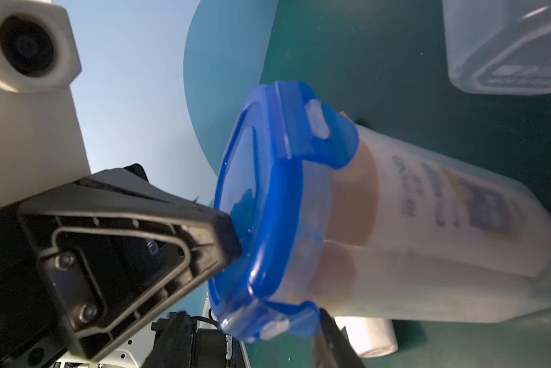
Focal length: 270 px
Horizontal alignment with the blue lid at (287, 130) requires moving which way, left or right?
Right
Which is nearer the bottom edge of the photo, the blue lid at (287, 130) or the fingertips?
The fingertips
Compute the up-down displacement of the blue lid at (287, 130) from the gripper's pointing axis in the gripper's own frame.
Up: 6.3 centimetres
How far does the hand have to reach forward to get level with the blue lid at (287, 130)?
1.4 centimetres
